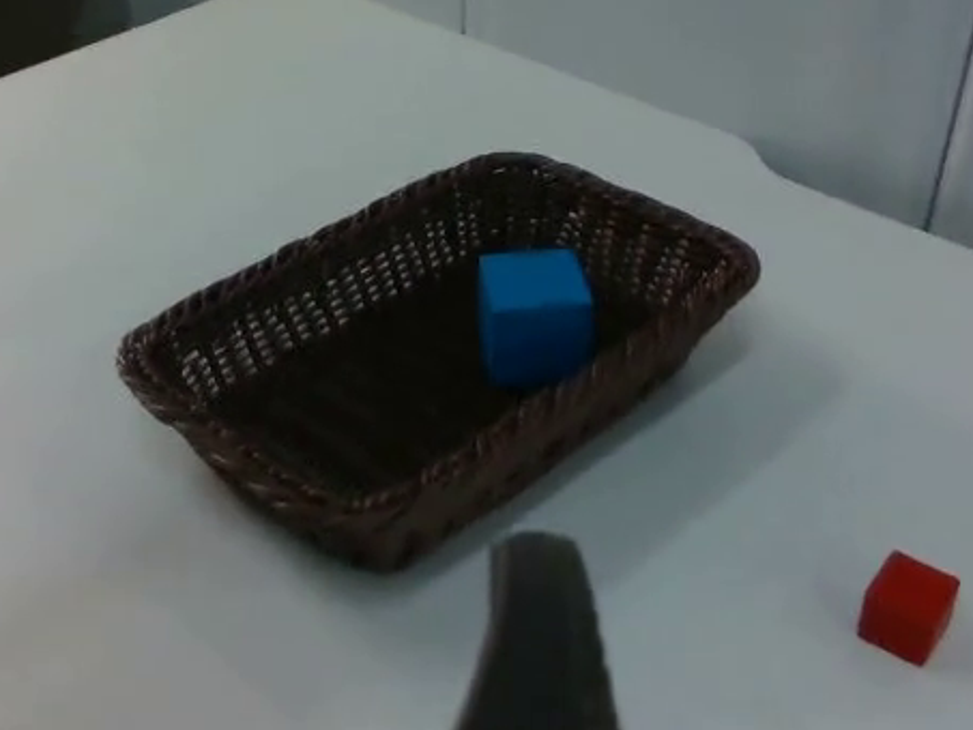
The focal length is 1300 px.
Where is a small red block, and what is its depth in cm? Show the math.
Position in the image: (909, 606)
Endpoints: (887, 650), (927, 564)
Apparent size = sqrt((927 - 887)^2 + (650 - 564)^2) = 95 px
Physical size ≈ 3.9 cm
Distance from the camera = focal length * physical size / apparent size = 1300 * 3.9 / 95 = 53.4 cm
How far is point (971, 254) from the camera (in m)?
0.793
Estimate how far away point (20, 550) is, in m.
0.611
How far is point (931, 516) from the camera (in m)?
0.614
